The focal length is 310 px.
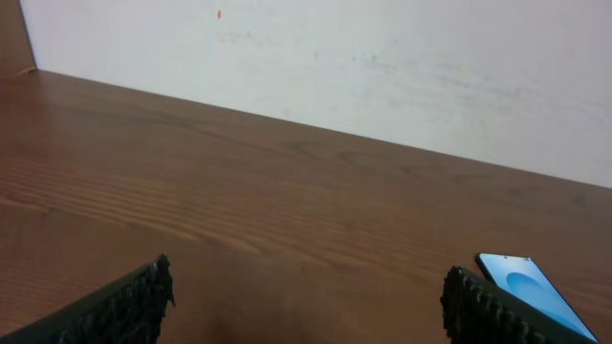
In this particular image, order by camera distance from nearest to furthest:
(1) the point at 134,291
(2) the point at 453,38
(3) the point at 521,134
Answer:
(1) the point at 134,291 → (2) the point at 453,38 → (3) the point at 521,134

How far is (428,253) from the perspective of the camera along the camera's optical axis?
1.209 feet

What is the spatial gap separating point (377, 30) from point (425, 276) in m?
0.402

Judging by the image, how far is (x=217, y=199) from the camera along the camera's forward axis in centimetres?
37.6

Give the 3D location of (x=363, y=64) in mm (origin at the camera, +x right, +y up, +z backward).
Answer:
(99, 193, -554)

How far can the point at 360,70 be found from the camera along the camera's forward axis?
0.559 metres

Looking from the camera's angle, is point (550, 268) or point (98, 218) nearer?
point (98, 218)

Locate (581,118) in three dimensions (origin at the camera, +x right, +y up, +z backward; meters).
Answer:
(0.522, 0.102, -0.587)

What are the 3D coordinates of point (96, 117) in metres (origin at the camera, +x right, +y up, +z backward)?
(-0.333, 0.087, -0.483)

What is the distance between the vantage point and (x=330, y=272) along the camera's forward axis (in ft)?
1.035

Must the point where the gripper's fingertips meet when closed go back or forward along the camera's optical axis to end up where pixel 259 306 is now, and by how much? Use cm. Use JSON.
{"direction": "forward", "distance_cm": 17.3}

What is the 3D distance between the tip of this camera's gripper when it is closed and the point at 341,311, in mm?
209

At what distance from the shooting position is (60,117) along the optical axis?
0.461 meters

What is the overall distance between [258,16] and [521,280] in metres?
0.533

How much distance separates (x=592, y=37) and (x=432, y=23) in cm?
26.8

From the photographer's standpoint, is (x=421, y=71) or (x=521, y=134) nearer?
(x=421, y=71)

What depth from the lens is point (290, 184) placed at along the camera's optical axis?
43.2 cm

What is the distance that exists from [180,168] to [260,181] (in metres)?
0.108

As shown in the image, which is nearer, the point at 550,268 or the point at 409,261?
the point at 409,261

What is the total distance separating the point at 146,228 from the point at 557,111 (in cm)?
71.1

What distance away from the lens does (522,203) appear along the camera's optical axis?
1.710ft

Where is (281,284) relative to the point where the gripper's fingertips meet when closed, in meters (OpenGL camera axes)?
(-0.024, -0.072, -0.197)

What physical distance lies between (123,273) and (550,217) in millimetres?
597

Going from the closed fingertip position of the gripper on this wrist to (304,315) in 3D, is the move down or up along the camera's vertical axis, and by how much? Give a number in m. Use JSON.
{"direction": "down", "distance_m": 0.091}

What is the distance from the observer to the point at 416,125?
609mm

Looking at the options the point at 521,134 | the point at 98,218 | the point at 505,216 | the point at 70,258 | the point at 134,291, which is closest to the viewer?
the point at 134,291

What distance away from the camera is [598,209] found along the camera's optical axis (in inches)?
21.80
